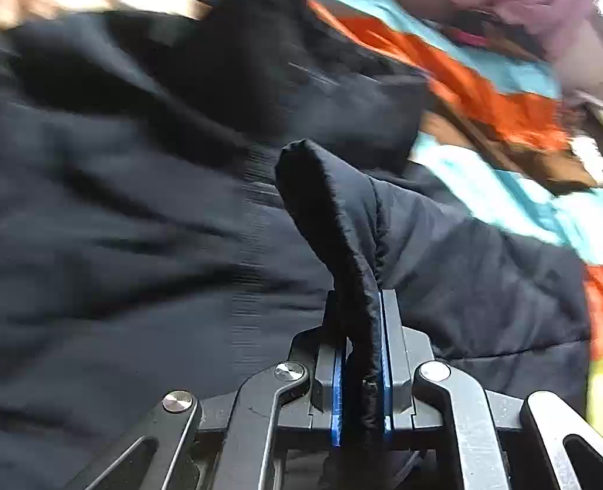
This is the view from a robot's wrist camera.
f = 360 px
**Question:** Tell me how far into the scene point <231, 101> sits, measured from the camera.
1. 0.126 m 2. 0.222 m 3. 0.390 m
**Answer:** 2. 0.222 m

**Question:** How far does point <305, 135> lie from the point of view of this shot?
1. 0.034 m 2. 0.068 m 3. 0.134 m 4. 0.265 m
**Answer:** 4. 0.265 m

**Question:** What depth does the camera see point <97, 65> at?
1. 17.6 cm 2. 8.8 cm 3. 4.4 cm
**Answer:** 1. 17.6 cm

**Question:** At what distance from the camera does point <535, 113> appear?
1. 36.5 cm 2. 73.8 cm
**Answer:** 2. 73.8 cm

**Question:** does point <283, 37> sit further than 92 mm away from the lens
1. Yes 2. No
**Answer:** 1. Yes

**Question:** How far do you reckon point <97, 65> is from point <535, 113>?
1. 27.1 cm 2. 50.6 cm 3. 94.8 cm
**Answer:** 3. 94.8 cm

